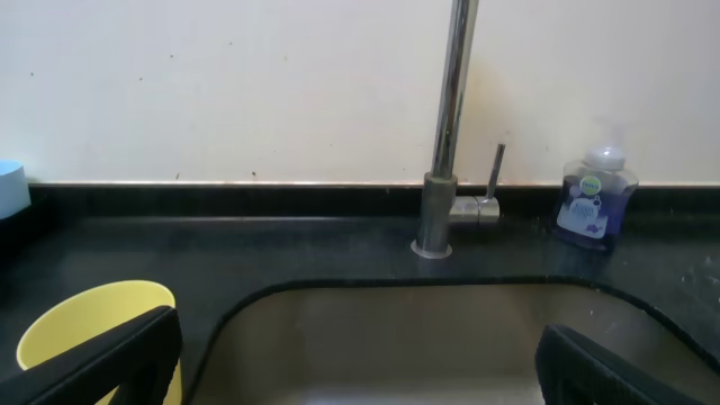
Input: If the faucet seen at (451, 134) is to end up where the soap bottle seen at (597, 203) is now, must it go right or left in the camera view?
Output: right
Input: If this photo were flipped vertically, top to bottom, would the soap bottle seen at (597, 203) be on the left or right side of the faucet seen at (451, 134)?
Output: right
